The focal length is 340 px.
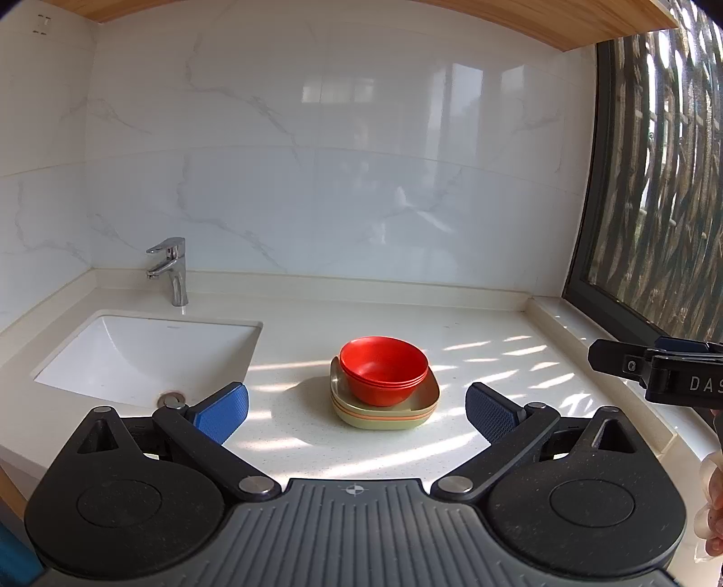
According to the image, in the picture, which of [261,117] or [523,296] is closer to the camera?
[261,117]

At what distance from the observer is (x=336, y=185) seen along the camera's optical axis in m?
0.590

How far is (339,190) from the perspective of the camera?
0.595m

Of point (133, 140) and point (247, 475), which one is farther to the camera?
point (133, 140)

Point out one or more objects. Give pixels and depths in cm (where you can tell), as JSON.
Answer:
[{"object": "stacked plates", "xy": [384, 413], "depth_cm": 35.9}, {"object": "marble wall", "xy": [316, 181], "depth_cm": 58.2}, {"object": "counter", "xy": [475, 316], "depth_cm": 72.3}, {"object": "window", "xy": [655, 203]}]

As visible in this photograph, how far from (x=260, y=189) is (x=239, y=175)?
5.1 centimetres

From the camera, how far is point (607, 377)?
1.548 feet

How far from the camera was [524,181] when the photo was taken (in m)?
0.623

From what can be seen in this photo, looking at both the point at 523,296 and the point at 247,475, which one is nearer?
the point at 247,475

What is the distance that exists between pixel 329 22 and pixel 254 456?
70.3cm

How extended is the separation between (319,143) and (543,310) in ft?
1.976

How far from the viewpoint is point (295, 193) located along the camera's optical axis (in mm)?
586

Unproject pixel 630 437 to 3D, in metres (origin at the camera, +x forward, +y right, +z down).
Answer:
(0.065, 0.075, 0.037)

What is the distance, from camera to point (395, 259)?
665 mm

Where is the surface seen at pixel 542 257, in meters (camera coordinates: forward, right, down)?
(0.705, 0.433, -0.117)

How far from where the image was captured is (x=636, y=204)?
53.8cm

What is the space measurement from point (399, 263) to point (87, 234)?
27.47 inches

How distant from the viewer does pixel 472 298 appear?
722 millimetres
